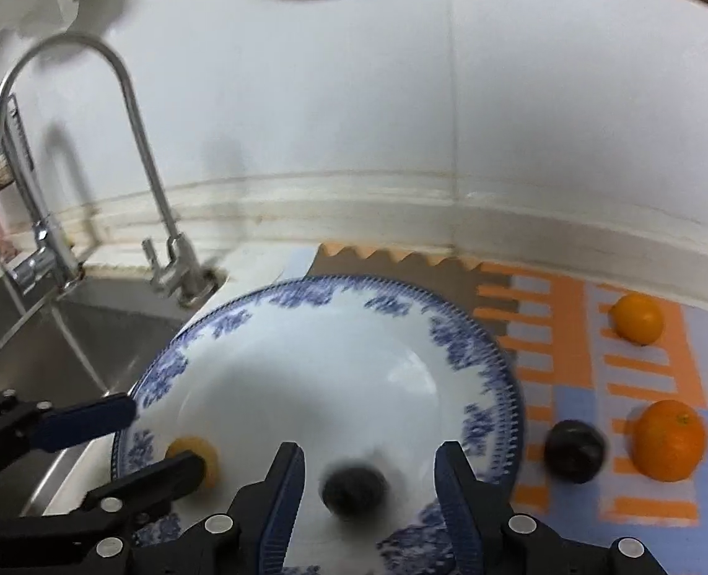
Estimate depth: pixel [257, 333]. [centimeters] 24.1 cm
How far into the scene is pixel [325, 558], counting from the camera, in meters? 0.118 m
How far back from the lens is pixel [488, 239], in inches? 11.5 in
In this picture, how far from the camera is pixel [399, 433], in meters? 0.167 m
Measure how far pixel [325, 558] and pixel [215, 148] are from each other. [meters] 0.358 m
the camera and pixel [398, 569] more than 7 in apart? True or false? false
